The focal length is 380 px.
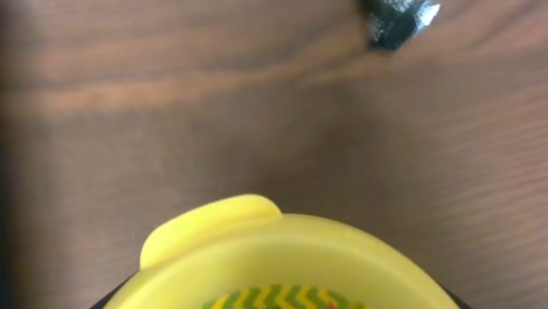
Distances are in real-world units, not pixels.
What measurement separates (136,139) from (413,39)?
0.15 metres

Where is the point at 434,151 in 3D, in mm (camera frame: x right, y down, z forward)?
(78, -1, 182)

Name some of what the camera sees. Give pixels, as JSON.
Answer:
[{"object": "yellow-lidded tub", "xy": [282, 286]}]

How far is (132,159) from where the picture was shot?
18.0cm

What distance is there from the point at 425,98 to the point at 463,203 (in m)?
0.06

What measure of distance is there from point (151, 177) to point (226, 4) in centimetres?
10.4

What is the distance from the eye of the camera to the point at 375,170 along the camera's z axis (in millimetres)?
179

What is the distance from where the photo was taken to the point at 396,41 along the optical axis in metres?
0.19

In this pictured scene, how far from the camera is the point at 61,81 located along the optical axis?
19.3cm

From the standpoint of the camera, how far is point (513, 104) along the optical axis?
7.53 inches

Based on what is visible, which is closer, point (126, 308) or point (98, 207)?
point (126, 308)

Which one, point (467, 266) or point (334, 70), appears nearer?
point (467, 266)

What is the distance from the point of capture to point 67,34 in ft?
0.67

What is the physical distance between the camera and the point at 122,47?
0.20 m

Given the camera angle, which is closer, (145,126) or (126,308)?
(126,308)

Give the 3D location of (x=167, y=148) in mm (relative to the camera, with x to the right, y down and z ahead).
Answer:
(-51, -3, 182)

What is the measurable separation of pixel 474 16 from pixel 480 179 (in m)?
0.10

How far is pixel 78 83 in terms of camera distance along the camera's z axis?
193mm
